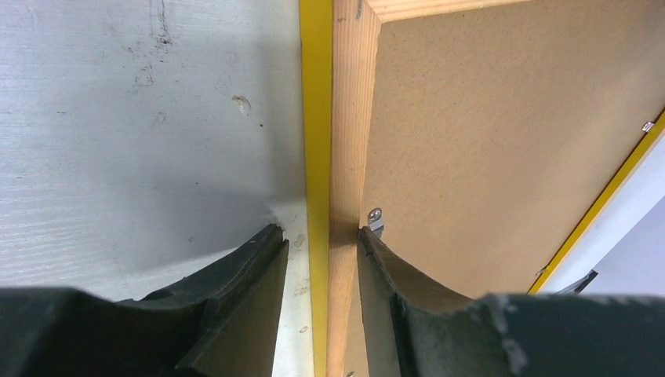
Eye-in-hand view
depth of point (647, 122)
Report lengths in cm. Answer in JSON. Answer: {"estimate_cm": 29.7}
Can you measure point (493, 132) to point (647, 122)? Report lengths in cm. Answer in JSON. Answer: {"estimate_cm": 22.3}
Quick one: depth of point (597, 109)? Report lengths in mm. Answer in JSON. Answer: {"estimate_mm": 234}
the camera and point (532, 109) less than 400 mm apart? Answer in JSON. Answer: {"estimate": true}
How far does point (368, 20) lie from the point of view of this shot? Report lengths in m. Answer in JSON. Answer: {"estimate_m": 0.105}
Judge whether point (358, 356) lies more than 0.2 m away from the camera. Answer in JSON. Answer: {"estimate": true}
